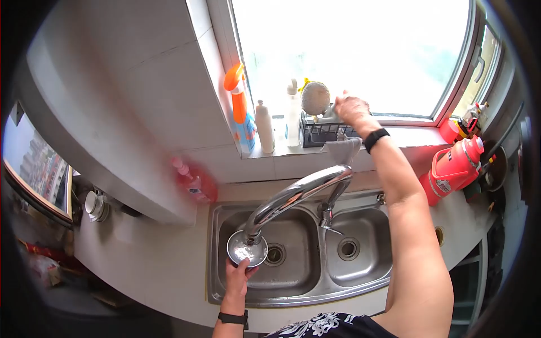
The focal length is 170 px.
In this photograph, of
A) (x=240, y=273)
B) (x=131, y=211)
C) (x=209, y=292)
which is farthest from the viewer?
(x=131, y=211)

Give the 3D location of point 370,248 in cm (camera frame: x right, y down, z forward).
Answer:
(47.4, 40.5, 63.8)

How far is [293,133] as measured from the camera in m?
0.489

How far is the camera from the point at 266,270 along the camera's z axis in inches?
26.44

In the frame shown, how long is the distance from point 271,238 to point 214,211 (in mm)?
300

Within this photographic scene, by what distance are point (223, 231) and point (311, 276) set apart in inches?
16.09

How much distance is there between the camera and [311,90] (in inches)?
18.16

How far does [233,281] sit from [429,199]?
915mm

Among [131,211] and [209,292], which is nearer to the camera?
[209,292]

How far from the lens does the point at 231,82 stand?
35.1cm

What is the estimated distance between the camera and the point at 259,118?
0.447m

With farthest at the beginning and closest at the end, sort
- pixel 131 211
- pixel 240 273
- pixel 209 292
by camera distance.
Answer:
pixel 131 211 > pixel 209 292 > pixel 240 273

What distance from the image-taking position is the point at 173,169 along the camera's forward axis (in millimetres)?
513

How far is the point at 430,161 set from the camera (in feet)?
1.726

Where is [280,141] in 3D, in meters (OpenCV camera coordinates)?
(0.039, -0.067, 0.577)

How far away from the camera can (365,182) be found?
0.633 metres

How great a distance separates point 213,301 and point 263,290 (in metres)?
0.214

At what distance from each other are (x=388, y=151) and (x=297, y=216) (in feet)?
1.881

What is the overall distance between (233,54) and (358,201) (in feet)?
2.274

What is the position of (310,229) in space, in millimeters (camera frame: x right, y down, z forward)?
(181, 292, 695)

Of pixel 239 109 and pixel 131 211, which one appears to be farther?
pixel 131 211

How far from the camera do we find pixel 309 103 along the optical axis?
483 millimetres
